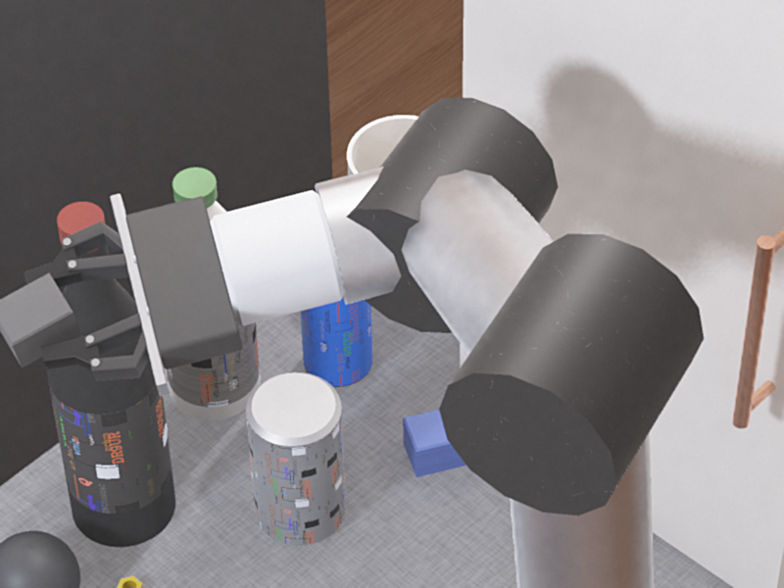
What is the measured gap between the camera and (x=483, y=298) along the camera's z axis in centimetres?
128.2

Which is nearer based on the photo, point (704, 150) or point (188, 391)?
point (704, 150)

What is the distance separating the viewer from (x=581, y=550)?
1.282 meters

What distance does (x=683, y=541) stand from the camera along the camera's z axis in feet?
5.838

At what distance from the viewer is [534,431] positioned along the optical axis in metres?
1.200

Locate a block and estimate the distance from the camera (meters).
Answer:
[36,319], 1.435 meters

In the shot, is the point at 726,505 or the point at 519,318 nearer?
the point at 519,318

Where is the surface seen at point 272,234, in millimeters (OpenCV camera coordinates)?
(-68, -34, 1434)

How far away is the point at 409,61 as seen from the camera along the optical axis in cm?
342.7

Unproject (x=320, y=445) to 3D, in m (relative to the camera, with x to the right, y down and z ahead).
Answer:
(-0.049, 0.104, 1.721)

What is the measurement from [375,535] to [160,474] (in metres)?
0.163

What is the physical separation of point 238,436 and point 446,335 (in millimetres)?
185

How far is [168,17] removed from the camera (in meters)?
2.291

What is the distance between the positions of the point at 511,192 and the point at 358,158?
0.531 m

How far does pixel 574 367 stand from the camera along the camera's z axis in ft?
3.884

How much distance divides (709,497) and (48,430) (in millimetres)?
956

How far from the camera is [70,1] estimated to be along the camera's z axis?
7.140 ft

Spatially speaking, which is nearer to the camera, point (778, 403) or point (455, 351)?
point (778, 403)
